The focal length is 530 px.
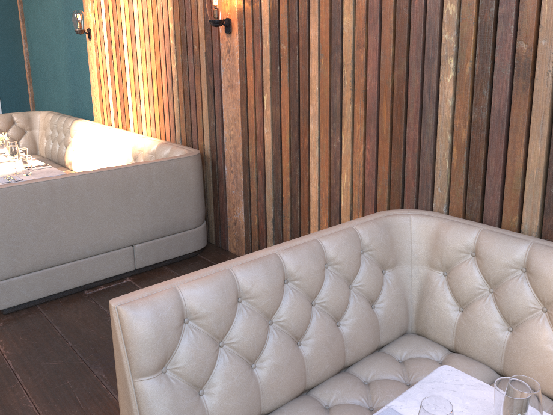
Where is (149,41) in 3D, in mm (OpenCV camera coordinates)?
(-1191, -1550, 4902)

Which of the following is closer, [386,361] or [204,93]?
[386,361]

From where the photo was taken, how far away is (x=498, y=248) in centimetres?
238

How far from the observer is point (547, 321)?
2228mm

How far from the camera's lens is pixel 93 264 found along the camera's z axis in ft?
12.7

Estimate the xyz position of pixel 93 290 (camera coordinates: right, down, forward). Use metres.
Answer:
(-1.32, 0.59, 3.92)

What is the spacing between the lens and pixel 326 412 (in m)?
2.17

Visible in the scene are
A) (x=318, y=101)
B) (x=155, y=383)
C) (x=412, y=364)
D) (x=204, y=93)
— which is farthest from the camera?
(x=204, y=93)

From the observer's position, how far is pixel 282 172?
3803 millimetres

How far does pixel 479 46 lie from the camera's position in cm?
244

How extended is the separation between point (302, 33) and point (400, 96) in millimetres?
858

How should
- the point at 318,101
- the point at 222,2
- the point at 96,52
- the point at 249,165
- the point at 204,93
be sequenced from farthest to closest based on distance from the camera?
the point at 96,52, the point at 204,93, the point at 249,165, the point at 222,2, the point at 318,101

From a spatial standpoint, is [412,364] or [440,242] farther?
[440,242]

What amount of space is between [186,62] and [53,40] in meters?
3.57

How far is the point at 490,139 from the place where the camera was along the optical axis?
251 cm

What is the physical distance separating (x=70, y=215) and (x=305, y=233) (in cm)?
162

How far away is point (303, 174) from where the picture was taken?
3601 mm

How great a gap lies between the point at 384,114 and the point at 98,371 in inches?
83.1

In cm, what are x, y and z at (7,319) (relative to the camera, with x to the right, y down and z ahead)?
(-174, 72, 354)

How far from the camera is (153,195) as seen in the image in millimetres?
4065

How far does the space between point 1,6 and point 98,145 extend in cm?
369

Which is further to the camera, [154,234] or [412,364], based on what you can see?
[154,234]

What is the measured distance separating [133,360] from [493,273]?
156 cm
